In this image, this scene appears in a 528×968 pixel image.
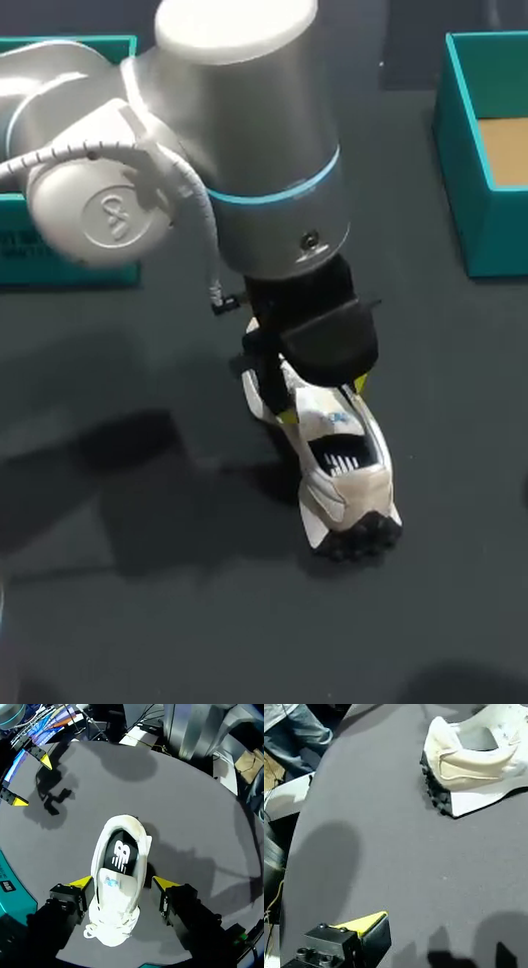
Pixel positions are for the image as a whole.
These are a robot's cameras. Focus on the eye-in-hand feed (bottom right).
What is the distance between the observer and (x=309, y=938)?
8.0 cm

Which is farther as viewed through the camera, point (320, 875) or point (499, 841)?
point (320, 875)

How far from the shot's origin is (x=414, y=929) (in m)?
0.217

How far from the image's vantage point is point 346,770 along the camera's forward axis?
16.13 inches

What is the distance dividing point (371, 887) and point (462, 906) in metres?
0.113

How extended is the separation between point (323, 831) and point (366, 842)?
8.9 centimetres

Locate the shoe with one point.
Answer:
(503, 753)

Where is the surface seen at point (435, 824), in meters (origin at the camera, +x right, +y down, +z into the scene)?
(0.052, -0.015, 0.277)

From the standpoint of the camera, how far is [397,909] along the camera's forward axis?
23.5cm

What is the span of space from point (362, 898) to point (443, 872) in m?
0.105

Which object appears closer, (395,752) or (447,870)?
(447,870)

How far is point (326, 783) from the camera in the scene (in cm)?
40.7

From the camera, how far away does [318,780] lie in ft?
1.389

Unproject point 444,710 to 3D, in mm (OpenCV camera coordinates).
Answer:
(96, -303, 444)

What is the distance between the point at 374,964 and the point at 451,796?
8.95 inches

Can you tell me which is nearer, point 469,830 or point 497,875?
point 497,875

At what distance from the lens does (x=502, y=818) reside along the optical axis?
251mm

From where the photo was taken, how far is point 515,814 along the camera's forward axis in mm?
248
